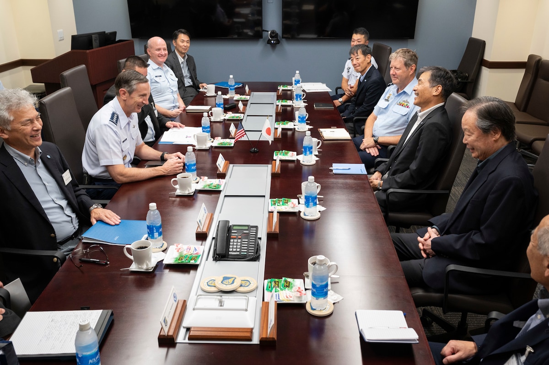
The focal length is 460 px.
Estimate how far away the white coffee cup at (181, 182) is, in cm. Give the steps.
Edge pixels: (170, 181), (192, 181)
Actual size parallel to the image plane ≈ 11.6 cm
Size in pixels = 192 - 170 = 22 px
Distance = focal length × actual size / size in pixels = 460 × 11.6 / 22 = 242.5 cm
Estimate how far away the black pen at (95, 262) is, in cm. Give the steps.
Edge pixels: (78, 259), (109, 263)
Actual size parallel to the image plane ≈ 12.4 cm
Size in pixels = √((109 - 78)² + (263 - 259)²) = 31 px
Distance = focal length × actual size / size in pixels = 460 × 12.4 / 31 = 184.0 cm
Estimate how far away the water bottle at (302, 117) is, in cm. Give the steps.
Edge pixels: (302, 105), (301, 130)
Actual size parallel to the image plane ≈ 19.7 cm
Size in pixels = √((302 - 301)² + (130 - 105)²) = 25 px
Distance = focal length × actual size / size in pixels = 460 × 19.7 / 25 = 362.5 cm
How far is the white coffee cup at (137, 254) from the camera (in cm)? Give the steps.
Edge pixels: (141, 239), (141, 268)
Actual size parallel to the image plane ≈ 11.4 cm
Size in pixels = 268 - 239 = 29 px
Distance = focal length × actual size / size in pixels = 460 × 11.4 / 29 = 180.8 cm
